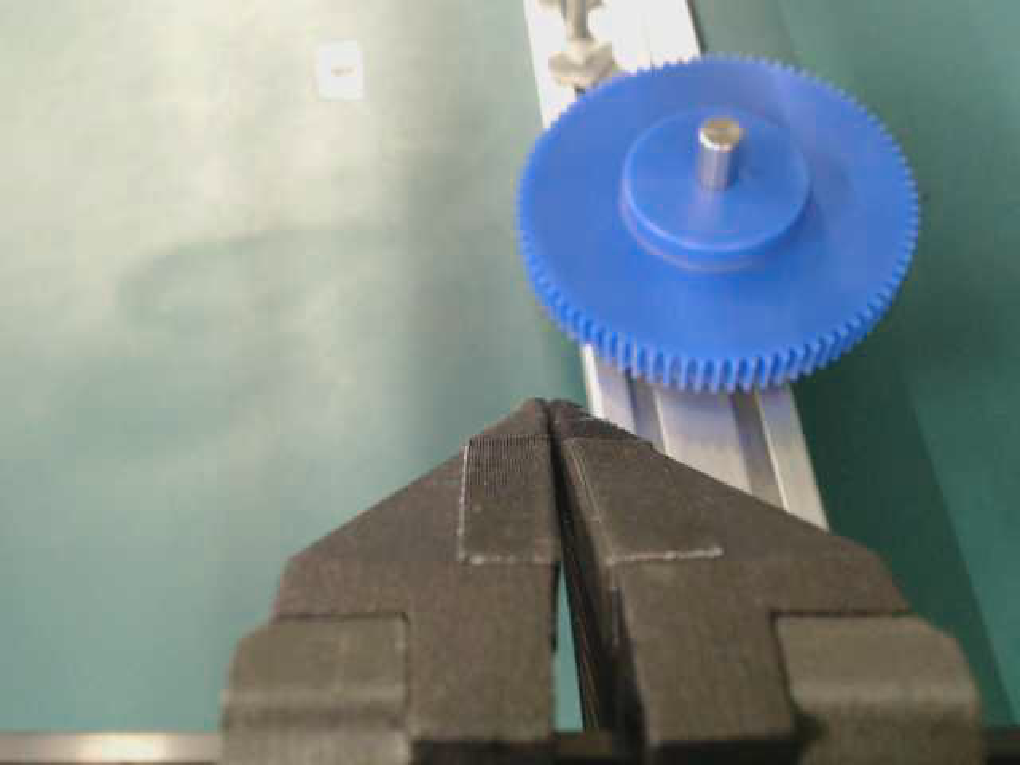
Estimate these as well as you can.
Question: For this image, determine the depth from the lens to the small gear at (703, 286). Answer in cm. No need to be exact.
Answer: 30cm

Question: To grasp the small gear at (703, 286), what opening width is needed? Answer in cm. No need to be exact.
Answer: 12cm

